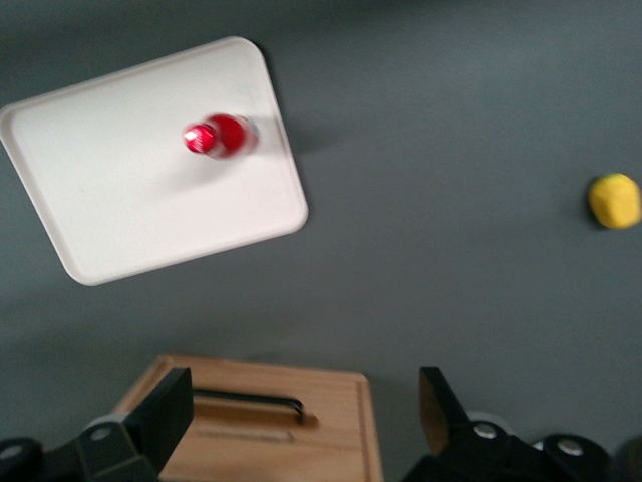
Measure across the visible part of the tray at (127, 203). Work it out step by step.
Actual span ≈ 38.1 cm
Opposite edges: (33, 203), (283, 128)
Span in the image = √((283 − 33)² + (203 − 128)²) = 261 px
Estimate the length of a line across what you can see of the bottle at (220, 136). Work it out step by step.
Actual span ≈ 4.5 cm
Opposite edges: (216, 115), (225, 158)
Span in the image = √((225 − 216)² + (158 − 115)²) = 44 px
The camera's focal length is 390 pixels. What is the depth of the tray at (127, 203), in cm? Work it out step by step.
Distance from the camera = focal length × actual span ÷ span in the image = 390 × 38.1 ÷ 261 = 56.9 cm
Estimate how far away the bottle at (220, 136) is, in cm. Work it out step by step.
Distance from the camera = focal length × actual span ÷ span in the image = 390 × 4.5 ÷ 44 = 39.9 cm
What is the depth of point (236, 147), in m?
0.41
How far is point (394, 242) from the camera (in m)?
0.58
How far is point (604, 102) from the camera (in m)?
0.53
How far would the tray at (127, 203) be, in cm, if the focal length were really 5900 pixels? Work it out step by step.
Distance from the camera = focal length × actual span ÷ span in the image = 5900 × 38.1 ÷ 261 = 861.3 cm
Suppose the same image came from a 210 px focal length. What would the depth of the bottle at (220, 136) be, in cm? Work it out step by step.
Distance from the camera = focal length × actual span ÷ span in the image = 210 × 4.5 ÷ 44 = 21.5 cm
